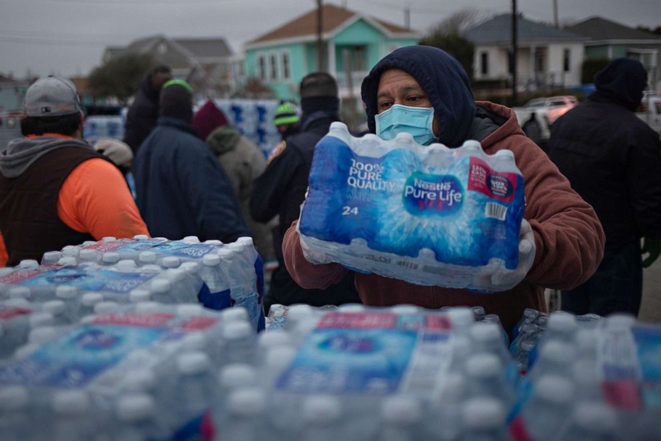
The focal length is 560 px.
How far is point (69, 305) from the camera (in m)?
1.484
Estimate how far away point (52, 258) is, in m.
1.947
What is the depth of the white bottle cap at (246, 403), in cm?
96.7
